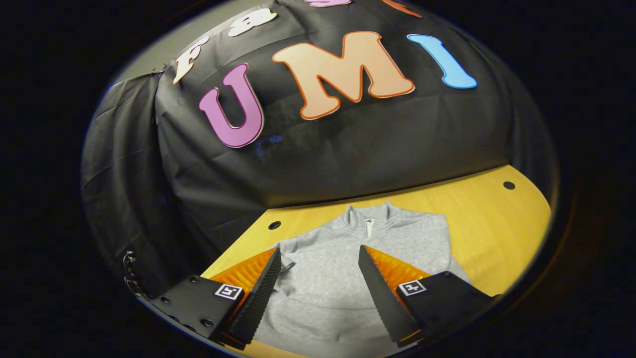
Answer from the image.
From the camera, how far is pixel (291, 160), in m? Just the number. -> 0.519
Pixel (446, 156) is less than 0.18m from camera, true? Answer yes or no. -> no
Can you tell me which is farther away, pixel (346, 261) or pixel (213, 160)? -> pixel (213, 160)
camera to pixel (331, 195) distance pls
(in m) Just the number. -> 0.554
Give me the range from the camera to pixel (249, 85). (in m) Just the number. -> 0.376
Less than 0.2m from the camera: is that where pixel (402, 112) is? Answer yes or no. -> no
